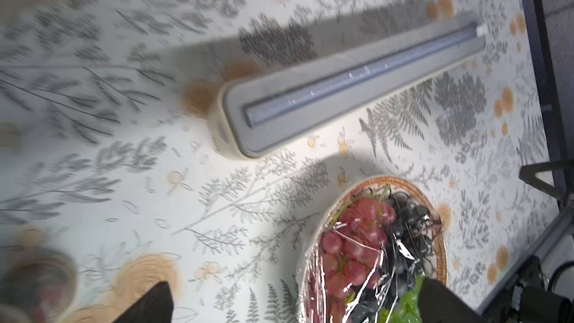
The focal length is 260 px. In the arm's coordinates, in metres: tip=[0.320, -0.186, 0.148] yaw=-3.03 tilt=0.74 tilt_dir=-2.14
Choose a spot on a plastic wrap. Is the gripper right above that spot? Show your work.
Plastic wrap: at (370, 257)
Spot straight below the gripper: (209, 222)
Gap right in the image ≈ 0.140 m
Gap up in the image ≈ -0.037 m
Image right, in the arm's axes = (cos(yaw), sin(yaw)) = (cos(-3.03), sin(-3.03)) = (-0.994, -0.111)
Image up, in the arm's axes = (-sin(yaw), cos(yaw)) = (0.111, -0.994)
Move = gap right × image right + gap up × image up = 0.140 × (-0.994, -0.111) + (-0.037) × (0.111, -0.994) = (-0.143, 0.021) m
New position = tip + move = (0.320, -0.186) + (-0.143, 0.021) = (0.177, -0.165) m
Length of the move = √((-0.143)² + 0.021²) = 0.145 m
Lined up (within 0.02 m)? 0.145 ≥ 0.02, so no
